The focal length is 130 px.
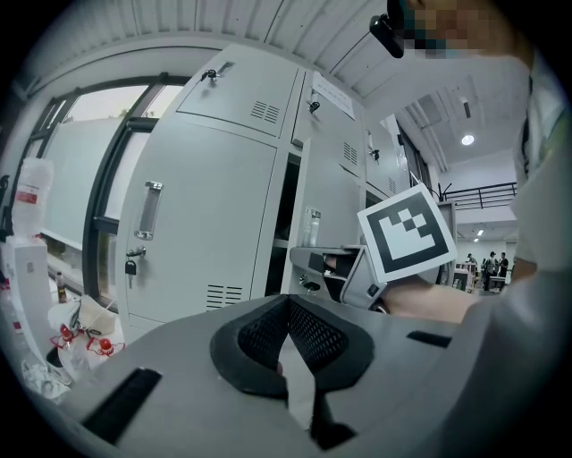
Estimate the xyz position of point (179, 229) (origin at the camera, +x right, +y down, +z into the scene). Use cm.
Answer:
(-19.7, 0.2, 20.9)

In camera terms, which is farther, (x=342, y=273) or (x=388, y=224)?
(x=342, y=273)

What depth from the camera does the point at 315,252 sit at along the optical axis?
0.526ft

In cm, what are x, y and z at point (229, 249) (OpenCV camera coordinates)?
(-11.0, 4.0, 24.5)

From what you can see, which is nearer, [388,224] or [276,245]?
[388,224]

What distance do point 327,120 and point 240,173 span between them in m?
0.335

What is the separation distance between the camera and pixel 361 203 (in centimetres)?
39.8

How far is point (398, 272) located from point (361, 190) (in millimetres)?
396

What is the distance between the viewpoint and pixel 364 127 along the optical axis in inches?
17.76

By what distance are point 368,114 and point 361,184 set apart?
1.506 ft

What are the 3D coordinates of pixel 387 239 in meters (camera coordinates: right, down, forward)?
(0.080, 0.009, 0.093)

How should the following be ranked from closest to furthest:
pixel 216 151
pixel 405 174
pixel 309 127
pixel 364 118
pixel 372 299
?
pixel 372 299 < pixel 216 151 < pixel 309 127 < pixel 364 118 < pixel 405 174

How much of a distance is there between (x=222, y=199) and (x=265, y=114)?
252 mm

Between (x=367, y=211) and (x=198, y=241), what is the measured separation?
26.3cm

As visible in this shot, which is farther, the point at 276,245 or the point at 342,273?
the point at 276,245

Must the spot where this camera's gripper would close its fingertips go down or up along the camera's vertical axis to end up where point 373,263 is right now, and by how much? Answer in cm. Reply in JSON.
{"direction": "up", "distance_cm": 2.5}

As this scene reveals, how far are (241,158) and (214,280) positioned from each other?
0.252 m

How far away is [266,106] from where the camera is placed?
11.24 inches

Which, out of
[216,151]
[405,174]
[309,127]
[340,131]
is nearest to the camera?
[216,151]

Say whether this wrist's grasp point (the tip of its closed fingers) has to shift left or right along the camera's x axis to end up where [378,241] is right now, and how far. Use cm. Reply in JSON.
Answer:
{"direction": "right", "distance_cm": 6.6}

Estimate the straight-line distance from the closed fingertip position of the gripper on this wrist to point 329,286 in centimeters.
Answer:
11.4

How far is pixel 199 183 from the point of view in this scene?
226 millimetres

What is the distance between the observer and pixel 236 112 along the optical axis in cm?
25.5

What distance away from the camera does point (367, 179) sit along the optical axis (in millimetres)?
423

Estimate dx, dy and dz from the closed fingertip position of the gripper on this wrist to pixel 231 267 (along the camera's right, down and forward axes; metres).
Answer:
(-0.114, 0.023, 0.135)

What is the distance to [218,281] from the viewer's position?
23.3 centimetres

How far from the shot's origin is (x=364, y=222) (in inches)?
4.30
